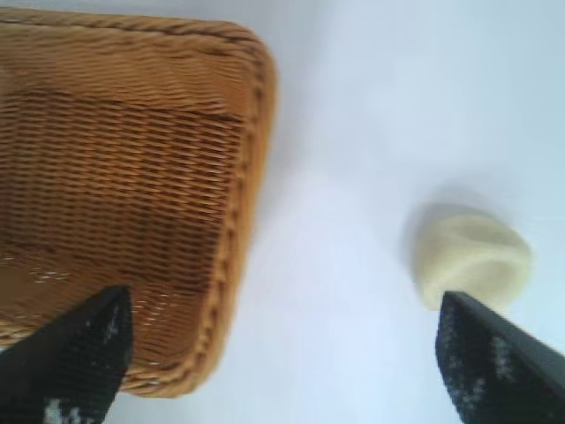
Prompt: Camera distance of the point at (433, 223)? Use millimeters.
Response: 278 millimeters

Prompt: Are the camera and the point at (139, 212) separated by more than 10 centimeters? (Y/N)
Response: Y

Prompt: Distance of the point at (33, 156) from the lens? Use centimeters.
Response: 34.9 centimeters

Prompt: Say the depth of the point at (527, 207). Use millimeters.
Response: 264 millimeters

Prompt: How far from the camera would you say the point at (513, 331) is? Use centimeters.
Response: 9.7 centimeters

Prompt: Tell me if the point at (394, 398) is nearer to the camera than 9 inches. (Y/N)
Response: N

